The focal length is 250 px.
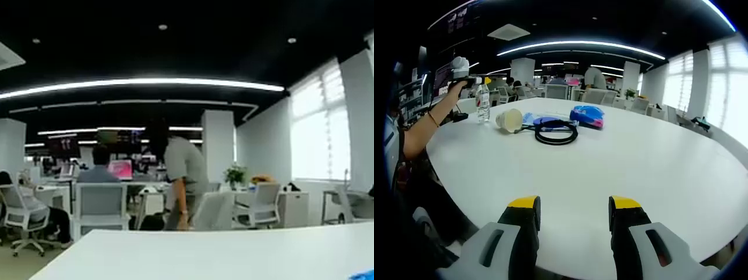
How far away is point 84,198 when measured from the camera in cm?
220.2

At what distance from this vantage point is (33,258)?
226.0 centimetres

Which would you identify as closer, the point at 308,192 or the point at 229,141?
the point at 308,192

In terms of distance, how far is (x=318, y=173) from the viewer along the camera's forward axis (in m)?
3.665

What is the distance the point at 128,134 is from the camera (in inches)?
141.79

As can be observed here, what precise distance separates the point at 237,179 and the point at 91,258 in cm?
337.7

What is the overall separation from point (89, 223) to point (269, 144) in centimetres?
469.5

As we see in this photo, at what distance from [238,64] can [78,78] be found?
2996mm

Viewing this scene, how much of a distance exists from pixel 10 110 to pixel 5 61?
1.995m

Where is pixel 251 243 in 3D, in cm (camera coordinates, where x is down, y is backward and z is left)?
(35.8, -78.7, -23.7)

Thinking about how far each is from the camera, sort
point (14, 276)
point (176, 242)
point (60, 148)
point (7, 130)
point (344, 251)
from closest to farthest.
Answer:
point (344, 251)
point (176, 242)
point (14, 276)
point (60, 148)
point (7, 130)

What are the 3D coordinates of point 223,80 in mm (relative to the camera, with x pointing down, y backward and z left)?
(-1179, -4630, -721)

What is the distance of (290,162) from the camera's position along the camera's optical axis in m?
4.680

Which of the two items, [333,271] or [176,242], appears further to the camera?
[176,242]

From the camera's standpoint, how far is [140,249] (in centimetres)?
70.7

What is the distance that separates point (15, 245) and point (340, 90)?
208.01 inches

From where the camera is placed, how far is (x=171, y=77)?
14.718 feet

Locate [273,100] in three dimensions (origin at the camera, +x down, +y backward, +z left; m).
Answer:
(-1.005, -5.669, -2.109)

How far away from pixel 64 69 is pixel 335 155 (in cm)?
477.1

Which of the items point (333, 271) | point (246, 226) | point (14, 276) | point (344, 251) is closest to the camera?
point (333, 271)

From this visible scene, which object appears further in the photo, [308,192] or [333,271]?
[308,192]

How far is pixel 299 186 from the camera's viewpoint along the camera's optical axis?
396.7cm

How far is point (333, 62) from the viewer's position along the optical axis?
3400 millimetres
